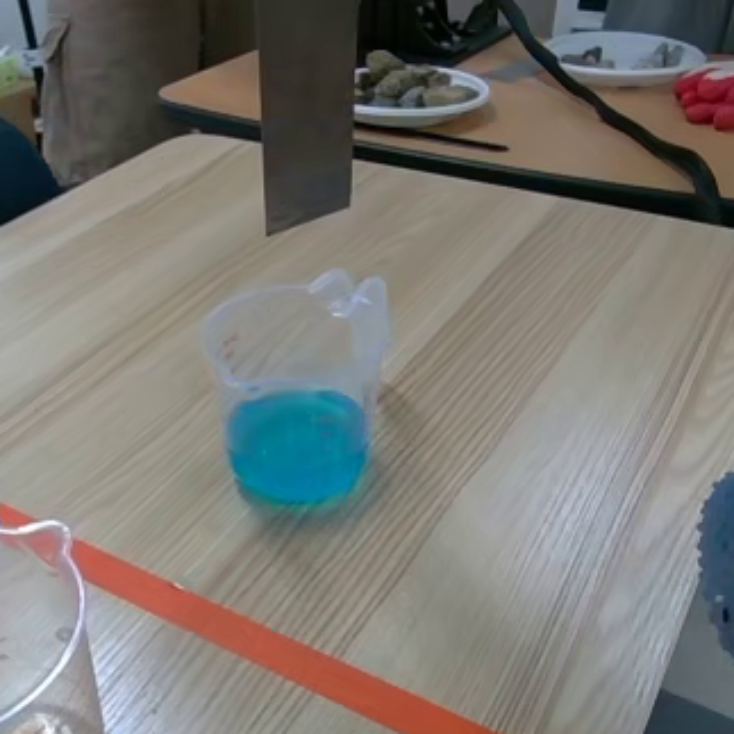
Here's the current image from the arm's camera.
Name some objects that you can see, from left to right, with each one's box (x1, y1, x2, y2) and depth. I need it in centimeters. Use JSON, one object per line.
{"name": "measuring cup with blue liquid", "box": [202, 270, 391, 504], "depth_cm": 50.0}
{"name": "white plate", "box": [355, 68, 491, 127], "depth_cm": 86.0}
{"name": "gray stone", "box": [375, 68, 418, 100], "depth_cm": 90.2}
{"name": "gray stone", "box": [423, 84, 477, 107], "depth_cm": 89.0}
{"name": "white plate", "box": [548, 32, 707, 86], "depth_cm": 103.6}

